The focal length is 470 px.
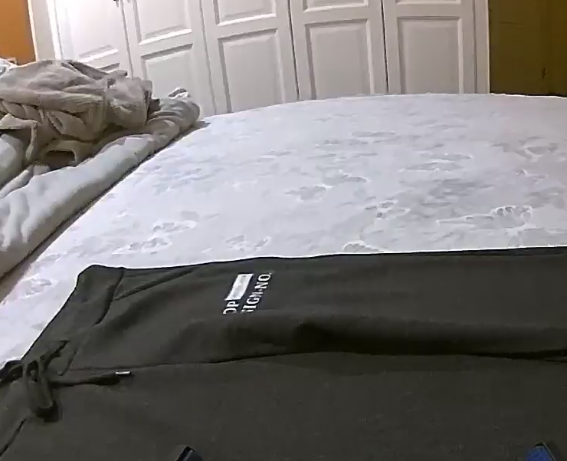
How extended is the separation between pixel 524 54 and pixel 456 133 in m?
3.508

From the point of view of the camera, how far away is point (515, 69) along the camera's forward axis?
145.18 inches

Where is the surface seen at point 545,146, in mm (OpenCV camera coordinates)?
(476, -179, 784)

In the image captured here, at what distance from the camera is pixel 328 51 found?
206.8 centimetres

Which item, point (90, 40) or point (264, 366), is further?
point (90, 40)

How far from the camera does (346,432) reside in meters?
0.260

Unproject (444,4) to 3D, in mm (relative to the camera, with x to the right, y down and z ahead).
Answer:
(655, -1047, 1877)

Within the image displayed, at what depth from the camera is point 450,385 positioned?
28.0cm

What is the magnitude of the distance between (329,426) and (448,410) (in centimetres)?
7.5

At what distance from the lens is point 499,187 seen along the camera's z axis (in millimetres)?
610

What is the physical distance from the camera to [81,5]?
2111mm

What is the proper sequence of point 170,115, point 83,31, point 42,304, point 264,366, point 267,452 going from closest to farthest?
point 267,452
point 264,366
point 42,304
point 170,115
point 83,31

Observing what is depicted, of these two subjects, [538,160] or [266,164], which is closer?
[538,160]

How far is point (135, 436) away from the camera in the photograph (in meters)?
0.283

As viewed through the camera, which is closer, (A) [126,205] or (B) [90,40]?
(A) [126,205]

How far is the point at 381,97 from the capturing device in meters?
1.458

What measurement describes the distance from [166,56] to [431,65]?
49.00 inches

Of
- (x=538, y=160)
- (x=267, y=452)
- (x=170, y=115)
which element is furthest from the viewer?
(x=170, y=115)

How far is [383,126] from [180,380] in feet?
2.803

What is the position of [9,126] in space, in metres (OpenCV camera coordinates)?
(-0.711, -0.298, 1.060)

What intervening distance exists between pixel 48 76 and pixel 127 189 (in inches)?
21.59

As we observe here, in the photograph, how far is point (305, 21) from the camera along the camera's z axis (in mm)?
2025

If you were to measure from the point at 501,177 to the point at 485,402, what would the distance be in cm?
46.8
